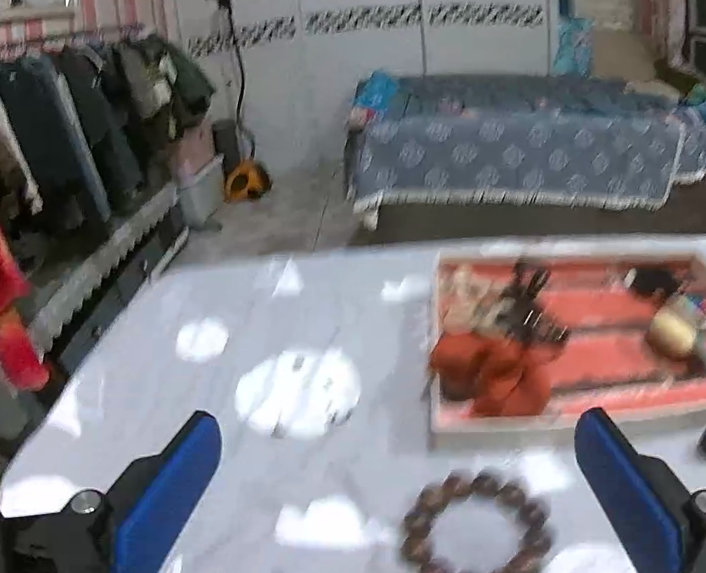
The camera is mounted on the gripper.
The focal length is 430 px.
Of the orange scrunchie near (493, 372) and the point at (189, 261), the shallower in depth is the orange scrunchie near (493, 372).
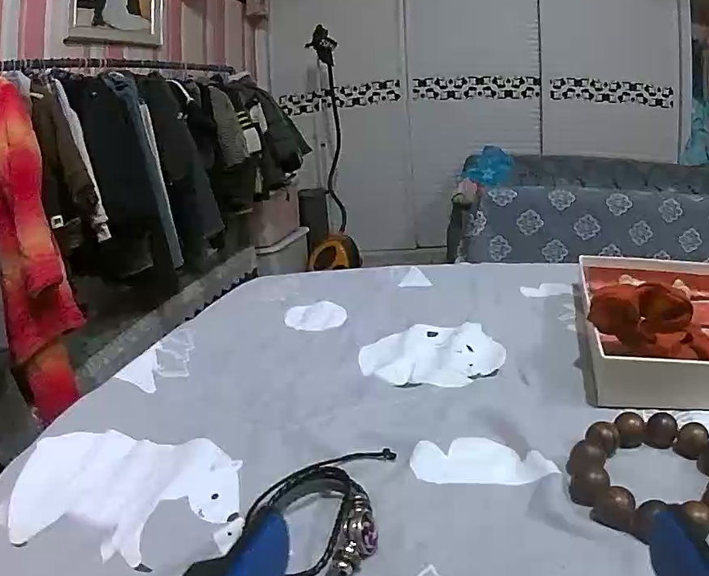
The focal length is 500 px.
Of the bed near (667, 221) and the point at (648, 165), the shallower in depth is the bed near (667, 221).
